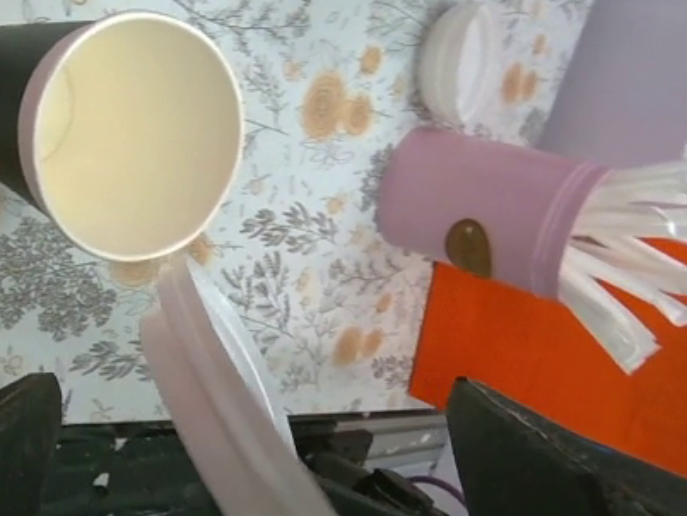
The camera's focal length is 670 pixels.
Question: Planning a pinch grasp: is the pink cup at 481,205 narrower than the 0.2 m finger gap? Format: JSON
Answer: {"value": true}

